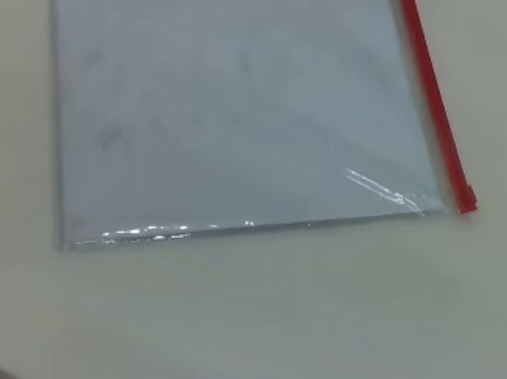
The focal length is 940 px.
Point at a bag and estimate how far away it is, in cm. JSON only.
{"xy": [218, 61], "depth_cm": 59.3}
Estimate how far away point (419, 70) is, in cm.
60.4
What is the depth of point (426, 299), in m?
0.523
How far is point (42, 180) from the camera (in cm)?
53.8
